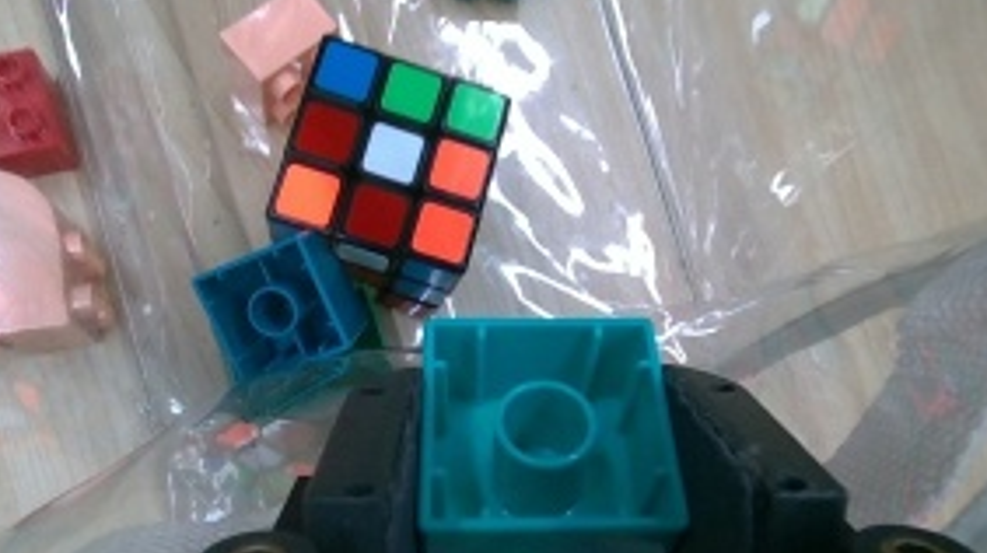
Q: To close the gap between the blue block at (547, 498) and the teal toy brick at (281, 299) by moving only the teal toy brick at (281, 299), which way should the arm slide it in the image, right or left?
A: right
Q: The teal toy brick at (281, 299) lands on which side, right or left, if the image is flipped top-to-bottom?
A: left
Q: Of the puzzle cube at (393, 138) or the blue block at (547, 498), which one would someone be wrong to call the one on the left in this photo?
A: the blue block
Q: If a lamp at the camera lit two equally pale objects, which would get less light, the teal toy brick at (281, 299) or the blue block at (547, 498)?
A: the teal toy brick
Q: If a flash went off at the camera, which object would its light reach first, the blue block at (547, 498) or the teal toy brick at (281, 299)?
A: the blue block
